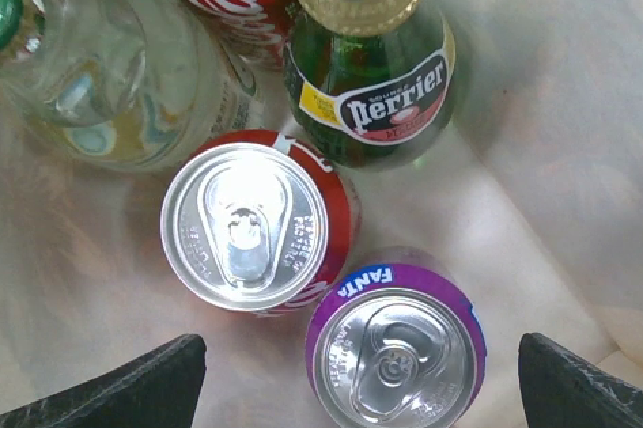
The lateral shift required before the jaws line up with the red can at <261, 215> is 3.3 cm left.
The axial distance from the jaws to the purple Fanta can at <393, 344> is 1.6 cm.
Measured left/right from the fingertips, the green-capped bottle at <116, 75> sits 6.8 cm left.
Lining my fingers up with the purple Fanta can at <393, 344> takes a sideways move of 0.9 cm right.
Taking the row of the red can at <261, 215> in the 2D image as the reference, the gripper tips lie below it.
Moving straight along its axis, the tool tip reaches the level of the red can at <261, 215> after 4.3 cm.
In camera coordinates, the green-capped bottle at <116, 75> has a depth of 14.6 cm.
